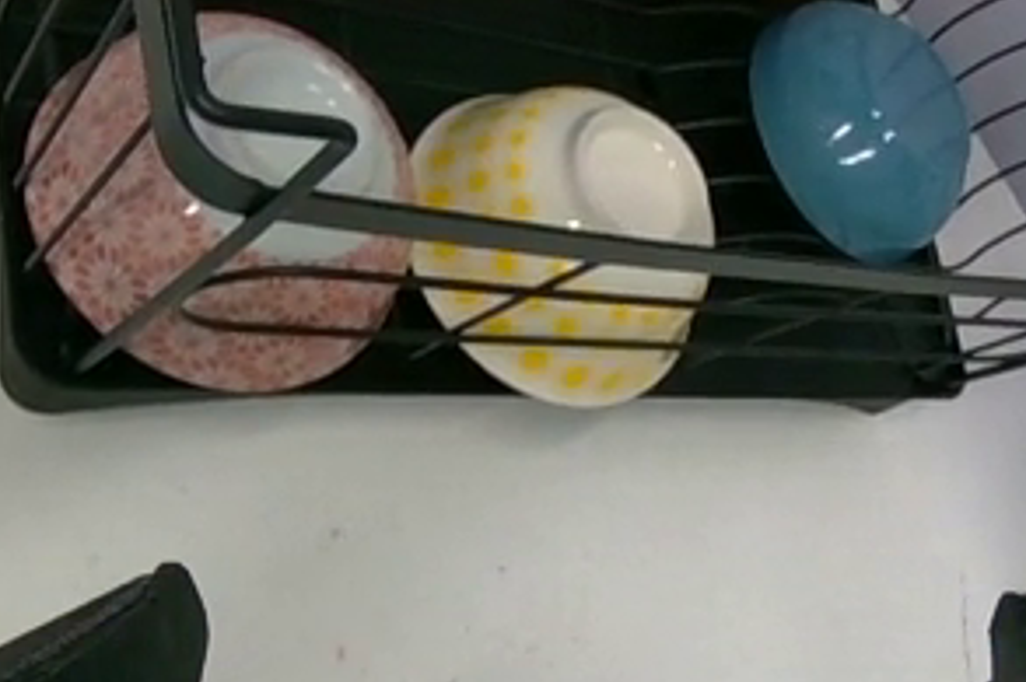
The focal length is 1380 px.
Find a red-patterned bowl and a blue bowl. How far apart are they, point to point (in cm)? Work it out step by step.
Red-patterned bowl: pixel (141, 225), depth ≈ 36.5 cm
Blue bowl: pixel (856, 103), depth ≈ 55.5 cm
Difference across the image ≈ 23.4 cm
Depth difference = 55.5 - 36.5 = 19.0 cm
Total distance = √(difference across the image² + depth difference²) = √(23.4² + 19.0²) = 30.1 cm
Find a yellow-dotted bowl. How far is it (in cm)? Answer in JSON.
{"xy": [586, 162], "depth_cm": 44.7}
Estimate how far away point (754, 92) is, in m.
0.558
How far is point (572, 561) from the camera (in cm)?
53.5
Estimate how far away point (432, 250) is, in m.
0.447
